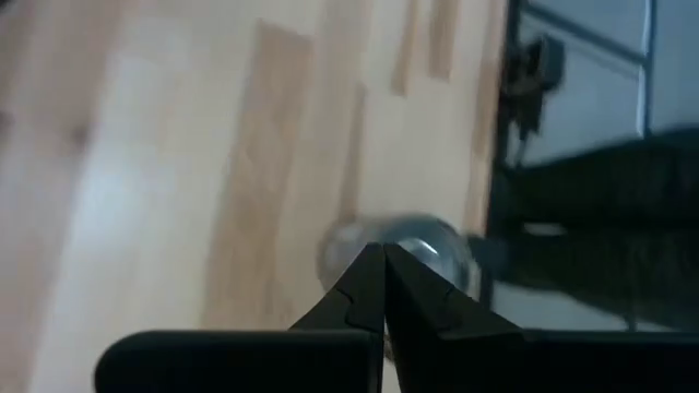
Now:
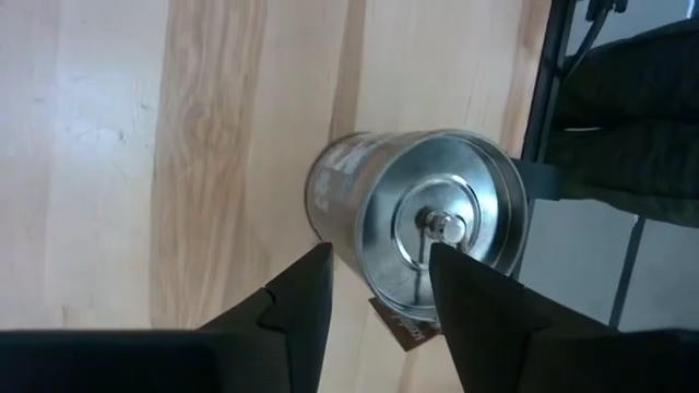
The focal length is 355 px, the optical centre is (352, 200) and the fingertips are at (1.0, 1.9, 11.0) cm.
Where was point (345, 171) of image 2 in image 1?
[352, 238]
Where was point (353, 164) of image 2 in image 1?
[355, 237]
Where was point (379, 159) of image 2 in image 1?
[373, 234]
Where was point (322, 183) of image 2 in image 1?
[333, 251]
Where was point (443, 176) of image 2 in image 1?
[414, 239]
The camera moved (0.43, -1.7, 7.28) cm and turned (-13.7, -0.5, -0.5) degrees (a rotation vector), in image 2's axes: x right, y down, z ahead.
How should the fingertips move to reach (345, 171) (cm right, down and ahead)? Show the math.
Same point in image 1: (352, 238)
Lens distortion: small
Without the rotation = (352, 238) rotated by (13.7, 0.5, 0.5) degrees = (355, 153)
Shift in y = 153 - 171 = -18 px
Pixels from centre = 153 - 200 = -47 px
Depth = (focal length · move down - pixels from centre · move ahead) / shift = (355 · (-1.7) - (-47) · 7.28) / (-18) = (-603.5 - (-342.16)) / (-18) = -261.34 / (-18) = 14.5 cm
Right of the camera = (x - centre x) · depth / focal length = (345 - 352) · 14.5 / 355 = -0.3 cm
Down from the camera = (y - centre y) · depth / focal length = (171 - 200) · 14.5 / 355 = -1.2 cm
Offset = (right, down, depth) - fingertips = (-0.3, -1.2, 14.5) - (1.0, 1.9, 11.0) = (-1.3, -3.1, 3.5) cm
Is that point where the fingertips would close? no
